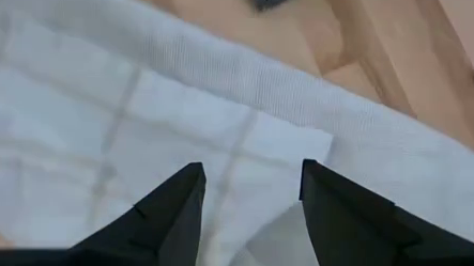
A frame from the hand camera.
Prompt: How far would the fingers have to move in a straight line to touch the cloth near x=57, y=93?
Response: 19.6 centimetres

